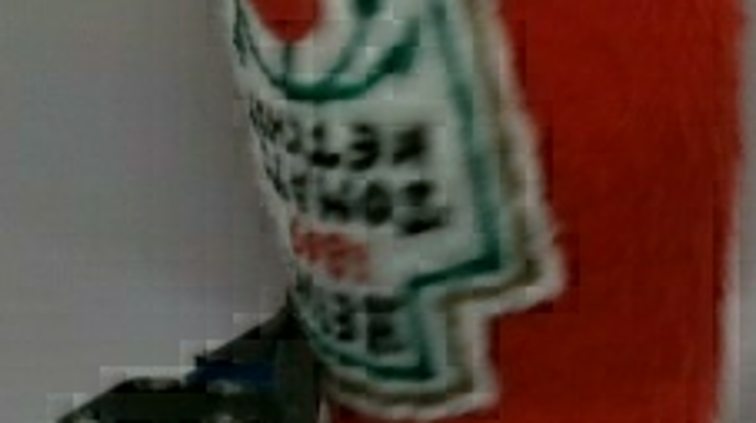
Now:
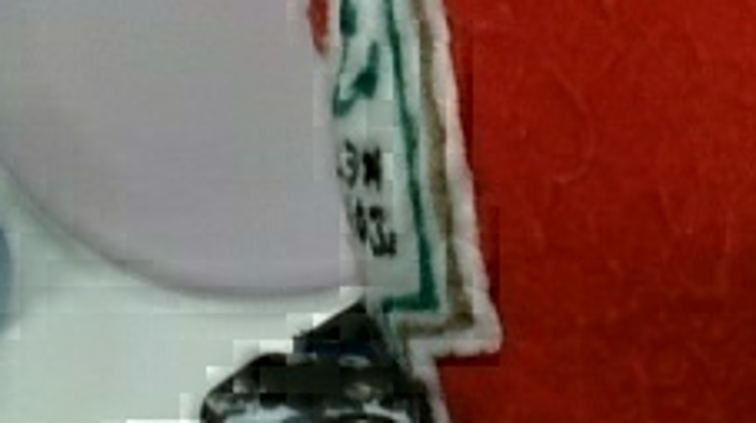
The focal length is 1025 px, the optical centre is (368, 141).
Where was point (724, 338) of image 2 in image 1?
moved
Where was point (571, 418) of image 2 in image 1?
moved
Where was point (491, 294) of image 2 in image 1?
moved
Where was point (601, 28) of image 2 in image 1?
moved
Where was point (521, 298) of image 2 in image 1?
moved
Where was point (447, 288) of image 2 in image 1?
moved
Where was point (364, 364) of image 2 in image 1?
on the gripper
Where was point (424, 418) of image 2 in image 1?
on the gripper
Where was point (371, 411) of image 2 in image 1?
on the gripper
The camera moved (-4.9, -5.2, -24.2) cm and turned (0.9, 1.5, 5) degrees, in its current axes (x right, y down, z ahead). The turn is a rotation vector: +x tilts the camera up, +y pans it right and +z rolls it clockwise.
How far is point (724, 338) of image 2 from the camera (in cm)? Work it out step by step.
Same point in image 1: it moved, so can't triangulate
Estimated depth ≈ 11.2 cm
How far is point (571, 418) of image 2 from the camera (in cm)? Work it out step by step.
Same point in image 1: it moved, so can't triangulate
Estimated depth ≈ 11.6 cm
